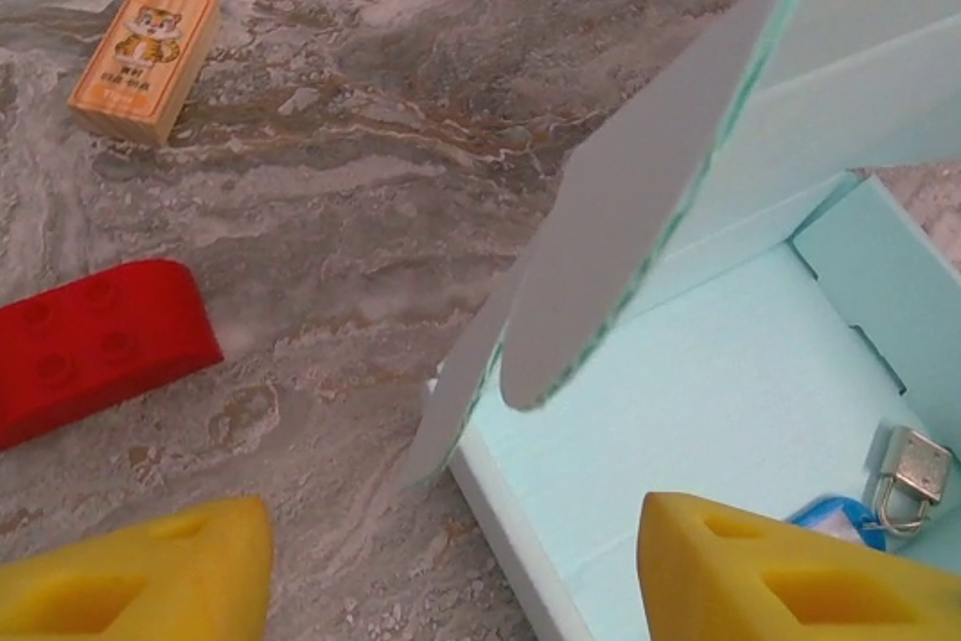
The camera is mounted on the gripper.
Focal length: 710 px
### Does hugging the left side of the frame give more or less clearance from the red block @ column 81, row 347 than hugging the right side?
less

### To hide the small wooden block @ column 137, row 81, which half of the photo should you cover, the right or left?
left

